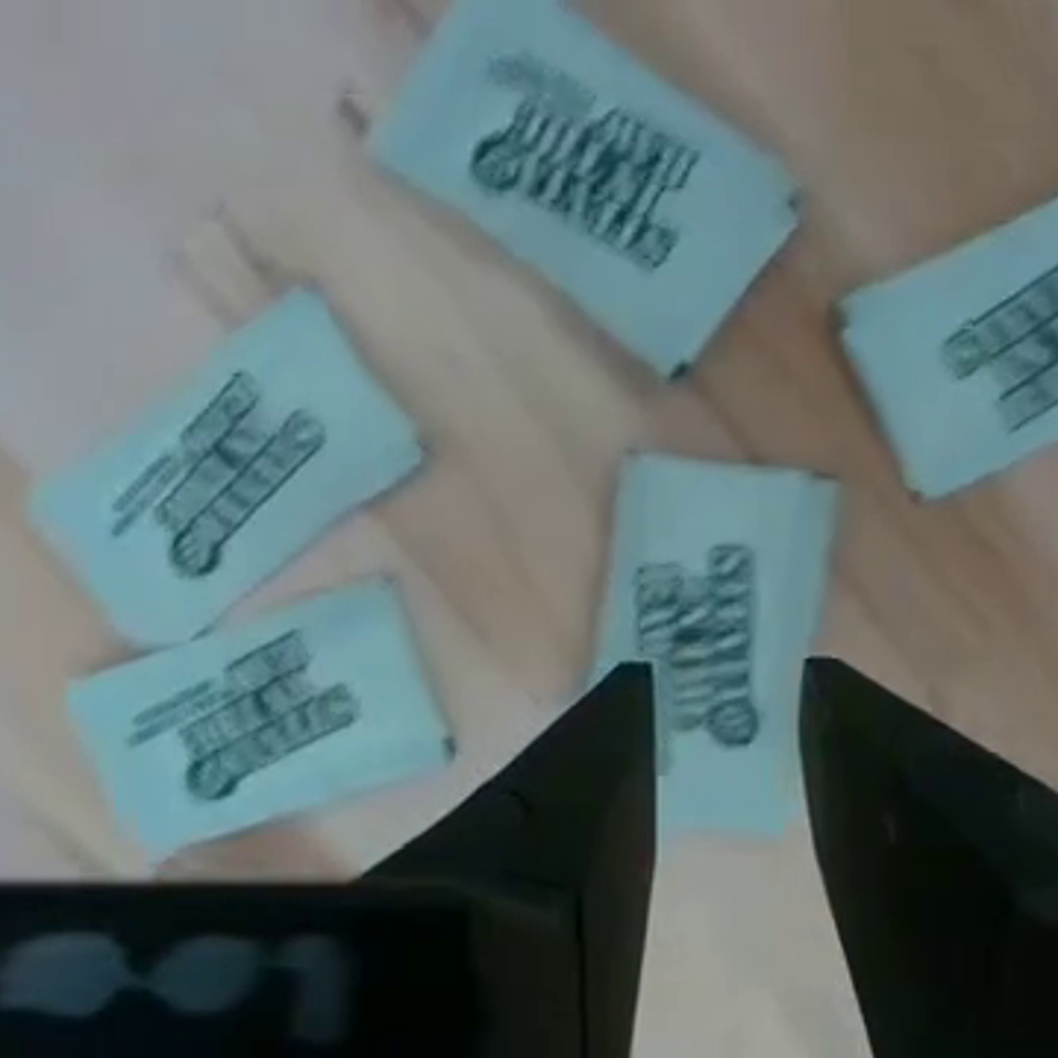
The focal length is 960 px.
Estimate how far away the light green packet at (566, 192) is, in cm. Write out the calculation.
Physical span: about 3.4 cm
Edge pixels: (519, 256), (653, 77)
Span in pixels = sqrt((653 - 519)^2 + (256 - 77)^2) = 224 px
Depth = focal length * physical span / span in pixels = 960 * 3.4 / 224 = 14.6 cm
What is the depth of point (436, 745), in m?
0.162
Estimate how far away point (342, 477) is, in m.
0.155
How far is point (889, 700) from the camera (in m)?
0.094
